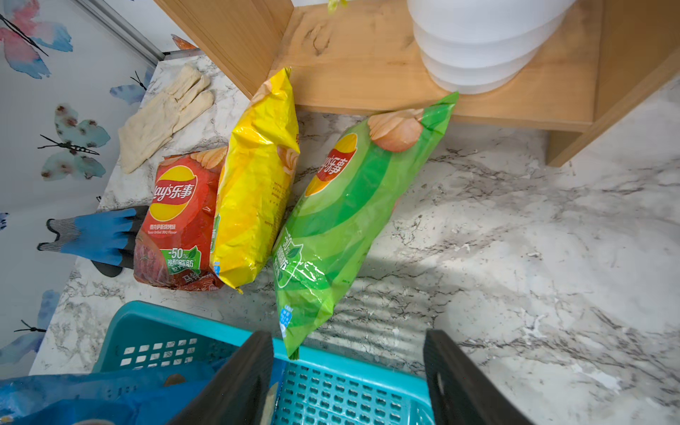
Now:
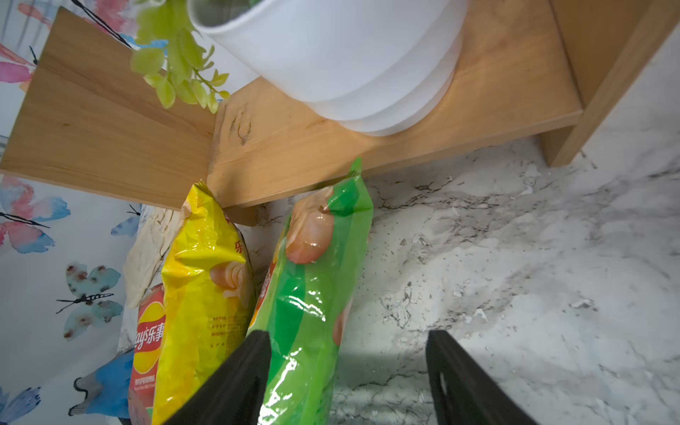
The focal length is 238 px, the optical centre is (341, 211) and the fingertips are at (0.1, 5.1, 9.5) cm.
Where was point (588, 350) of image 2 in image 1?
[527, 281]
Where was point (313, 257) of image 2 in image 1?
[401, 149]
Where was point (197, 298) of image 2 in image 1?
[265, 162]
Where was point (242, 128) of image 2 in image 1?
[318, 40]
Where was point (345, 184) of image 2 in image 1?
[438, 108]
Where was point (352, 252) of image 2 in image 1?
[423, 158]
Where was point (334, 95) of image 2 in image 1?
[449, 37]
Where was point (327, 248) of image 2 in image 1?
[411, 147]
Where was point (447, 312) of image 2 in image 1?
[443, 241]
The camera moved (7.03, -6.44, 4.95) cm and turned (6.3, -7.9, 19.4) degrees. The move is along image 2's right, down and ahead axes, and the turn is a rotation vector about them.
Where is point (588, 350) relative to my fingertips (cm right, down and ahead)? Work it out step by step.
Same point in image 1: (527, 281)
Lens distortion: small
Without the rotation = (527, 281) rotated by (-6.3, 7.9, -19.4) degrees = (613, 238)
Shift in y = 238 - 350 = -112 px
Pixels from centre = 238 - 211 = 27 px
Depth = (focal length * move down - pixels from centre * move ahead) / shift = (238 * (-6.44) - 27 * 4.95) / (-112) = (-1532.72 - 133.65) / (-112) = -1666.37 / (-112) = 14.9 cm
Right of the camera ~ 15.5 cm
Down from the camera ~ 8.2 cm
From the fingertips = (right, down, depth) - fingertips = (15.5, 8.2, 14.9) - (0.1, 5.1, 9.5) = (15.4, 3.1, 5.4) cm
Between the fingers? no
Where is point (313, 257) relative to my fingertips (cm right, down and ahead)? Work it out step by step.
Same point in image 1: (401, 149)
Lens distortion: small, but non-square pixels can throw off triangulation
Depth ~ 12.8 cm
Right of the camera ~ -1.5 cm
Down from the camera ~ 2.3 cm
From the fingertips = (right, down, depth) - fingertips = (-1.5, 2.3, 12.8) - (0.1, 5.1, 9.5) = (-1.6, -2.8, 3.3) cm
Between the fingers? no
